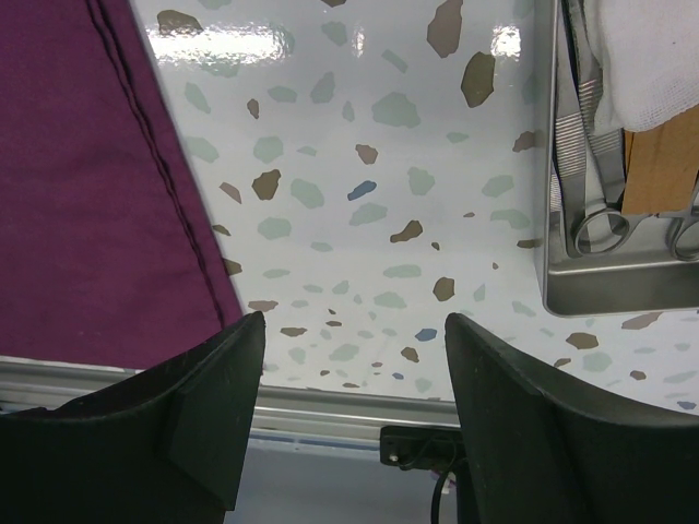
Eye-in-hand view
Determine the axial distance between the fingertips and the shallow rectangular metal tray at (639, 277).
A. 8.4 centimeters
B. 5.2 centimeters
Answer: B.
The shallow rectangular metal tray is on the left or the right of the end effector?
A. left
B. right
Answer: B.
